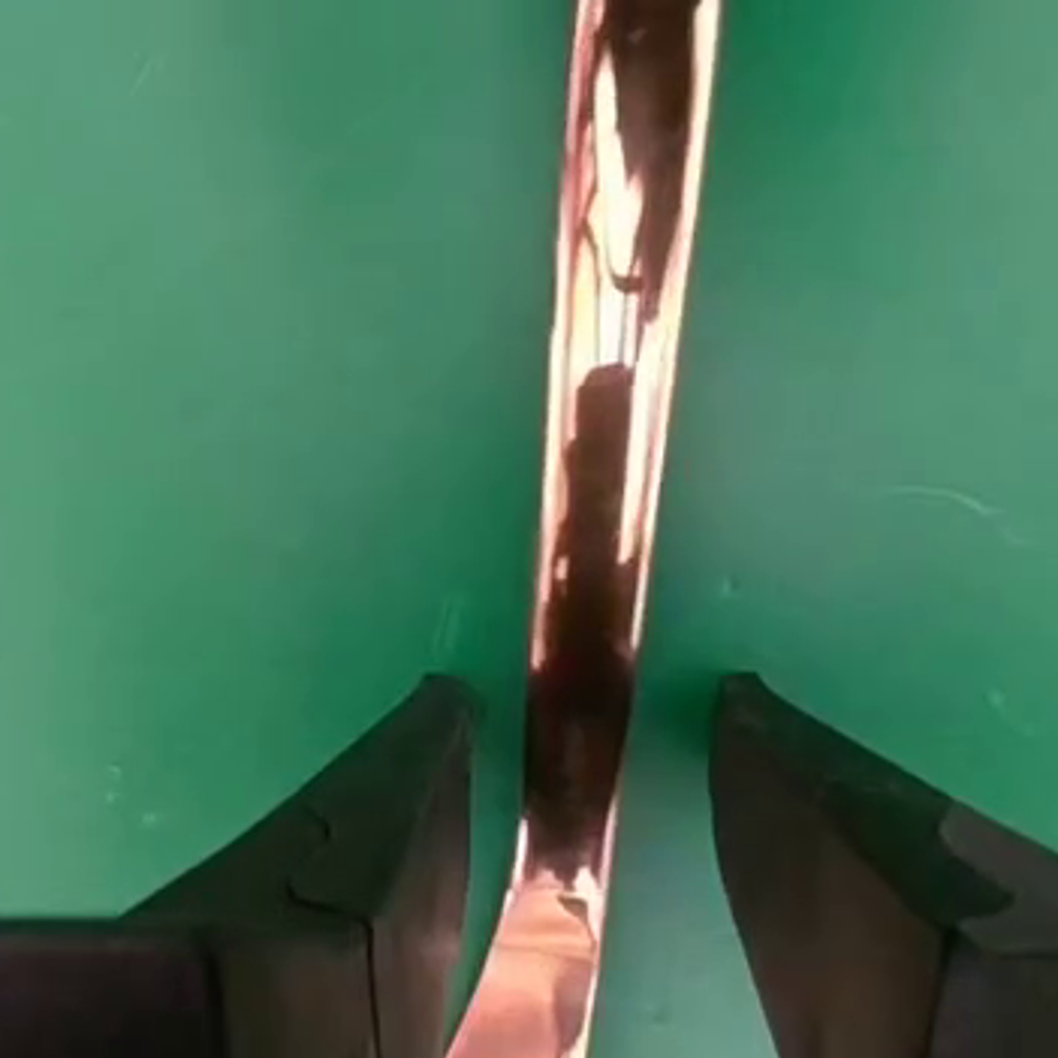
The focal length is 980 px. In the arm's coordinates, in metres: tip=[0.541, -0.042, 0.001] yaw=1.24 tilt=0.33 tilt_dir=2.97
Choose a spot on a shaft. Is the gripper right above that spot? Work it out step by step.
Shaft: at (589, 607)
Where the gripper would land: (589, 712)
Offset right in the picture ≈ 0.000 m
Offset up in the picture ≈ 0.013 m
Picture right, in the arm's axes = (cos(yaw), sin(yaw)) = (cos(1.24), sin(1.24)) = (0.325, 0.946)
Picture up, in the arm's axes = (-sin(yaw), cos(yaw)) = (-0.946, 0.325)
Move = offset right * picture right + offset up * picture up = 0.000 * (0.325, 0.946) + 0.013 * (-0.946, 0.325) = (-0.012, 0.004) m
New position = tip + move = (0.541, -0.042) + (-0.012, 0.004) = (0.529, -0.038) m
Distance to move = sqrt((-0.012)^2 + 0.004^2) = 0.013 m
Lined up (within 0.02 m)? 0.013 < 0.02, so yes
